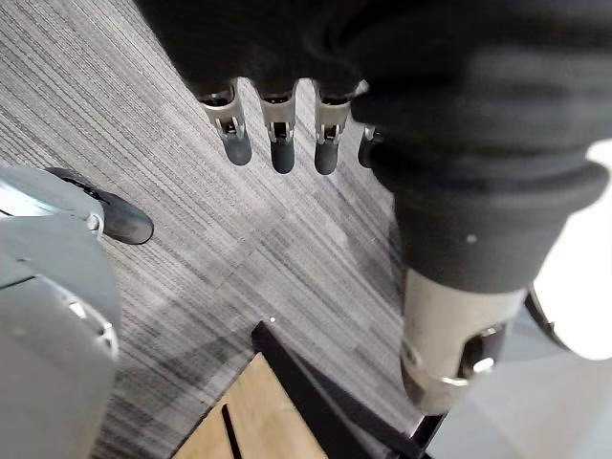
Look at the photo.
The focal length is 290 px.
Q1. Depth to the grey striped carpet floor at (239, 252), please. Give it in cm.
A1. 68.2 cm

Q2. Depth to the surface at (306, 189), please. Give it in cm.
A2. 72.3 cm

Q3. Depth to the surface at (229, 17), please. Give it in cm.
A3. 6.5 cm

Q4. Depth to the surface at (232, 263), please. Give it in cm.
A4. 68.0 cm

